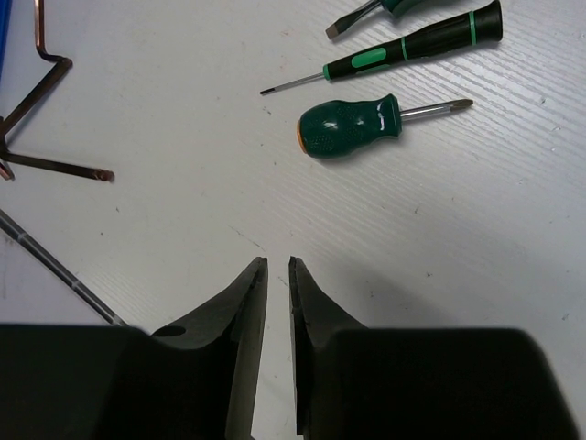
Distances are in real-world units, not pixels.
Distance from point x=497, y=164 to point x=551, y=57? 0.058 m
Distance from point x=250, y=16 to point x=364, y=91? 0.099 m
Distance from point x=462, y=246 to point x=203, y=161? 0.196 m
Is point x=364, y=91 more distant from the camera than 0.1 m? yep
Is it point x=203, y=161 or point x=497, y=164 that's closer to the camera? point x=497, y=164
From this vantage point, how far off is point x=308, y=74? 0.236 m
